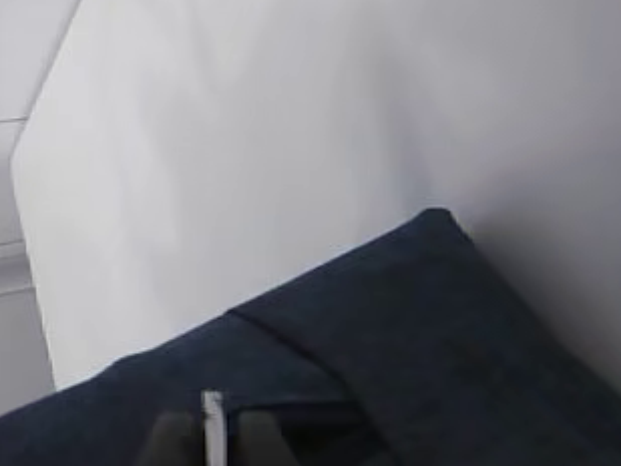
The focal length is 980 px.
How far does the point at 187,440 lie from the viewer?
0.344ft

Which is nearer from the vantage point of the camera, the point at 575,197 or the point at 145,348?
the point at 575,197

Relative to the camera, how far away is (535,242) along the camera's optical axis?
10.09 inches

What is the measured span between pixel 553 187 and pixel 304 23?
5.14 inches

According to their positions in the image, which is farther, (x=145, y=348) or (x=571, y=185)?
(x=145, y=348)

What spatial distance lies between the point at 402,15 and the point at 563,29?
6.7 centimetres

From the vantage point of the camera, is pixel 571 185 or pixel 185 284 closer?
pixel 571 185

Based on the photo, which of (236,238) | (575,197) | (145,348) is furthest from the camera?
(145,348)

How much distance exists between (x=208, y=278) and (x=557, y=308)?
244 mm

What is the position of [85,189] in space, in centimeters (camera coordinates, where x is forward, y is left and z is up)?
(64.2, 14.8, 2.9)

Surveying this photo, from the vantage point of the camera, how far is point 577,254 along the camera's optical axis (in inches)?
9.58

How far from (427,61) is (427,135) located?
2.1 centimetres

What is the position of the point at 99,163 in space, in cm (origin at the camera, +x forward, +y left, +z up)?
(60.3, 13.1, 4.3)

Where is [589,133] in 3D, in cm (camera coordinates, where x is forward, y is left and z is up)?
(23.5, -6.4, 2.3)

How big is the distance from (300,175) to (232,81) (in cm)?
6.5

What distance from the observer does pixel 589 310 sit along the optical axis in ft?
0.79

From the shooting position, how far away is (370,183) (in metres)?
0.32

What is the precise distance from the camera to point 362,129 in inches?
12.70

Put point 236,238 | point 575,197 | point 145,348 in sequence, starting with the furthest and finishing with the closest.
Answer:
point 145,348, point 236,238, point 575,197

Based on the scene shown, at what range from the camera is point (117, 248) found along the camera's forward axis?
1.960 feet

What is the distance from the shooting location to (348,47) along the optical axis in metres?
0.32

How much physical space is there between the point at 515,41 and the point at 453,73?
27 mm

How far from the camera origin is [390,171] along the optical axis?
312 mm
